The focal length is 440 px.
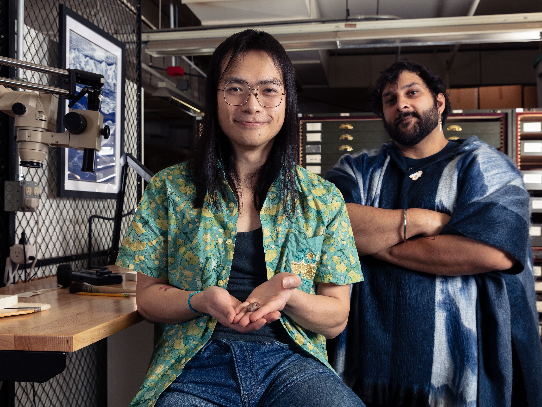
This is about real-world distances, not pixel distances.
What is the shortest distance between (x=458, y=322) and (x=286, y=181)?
69 centimetres

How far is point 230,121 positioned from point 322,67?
4.67 m

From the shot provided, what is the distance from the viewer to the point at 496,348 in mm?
1268

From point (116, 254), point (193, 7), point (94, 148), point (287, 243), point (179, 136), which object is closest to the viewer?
point (287, 243)

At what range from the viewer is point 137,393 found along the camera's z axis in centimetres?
103

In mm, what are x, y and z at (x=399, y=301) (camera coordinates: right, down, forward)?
(400, 304, 1351)

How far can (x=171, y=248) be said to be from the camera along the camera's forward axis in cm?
106

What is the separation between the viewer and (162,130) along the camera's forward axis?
852 centimetres

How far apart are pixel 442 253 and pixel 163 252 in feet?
2.57

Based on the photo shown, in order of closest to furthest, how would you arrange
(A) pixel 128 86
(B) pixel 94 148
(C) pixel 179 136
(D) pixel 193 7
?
(B) pixel 94 148
(A) pixel 128 86
(D) pixel 193 7
(C) pixel 179 136

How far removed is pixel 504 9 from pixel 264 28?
308 cm

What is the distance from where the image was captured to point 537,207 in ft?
12.7

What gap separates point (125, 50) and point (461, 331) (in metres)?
2.29

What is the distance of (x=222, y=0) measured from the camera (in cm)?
350

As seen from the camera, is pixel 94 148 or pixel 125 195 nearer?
pixel 94 148

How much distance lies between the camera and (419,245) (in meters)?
1.29

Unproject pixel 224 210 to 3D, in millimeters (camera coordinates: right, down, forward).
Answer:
(-117, 17, 1082)

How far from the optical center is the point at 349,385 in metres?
1.42

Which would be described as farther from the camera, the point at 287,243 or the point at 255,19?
the point at 255,19

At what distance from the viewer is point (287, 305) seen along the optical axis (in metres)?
0.96

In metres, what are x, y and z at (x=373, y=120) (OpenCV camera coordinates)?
(0.97, -0.78, 4.11)

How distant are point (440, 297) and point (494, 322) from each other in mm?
160

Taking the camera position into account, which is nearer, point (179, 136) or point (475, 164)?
point (475, 164)
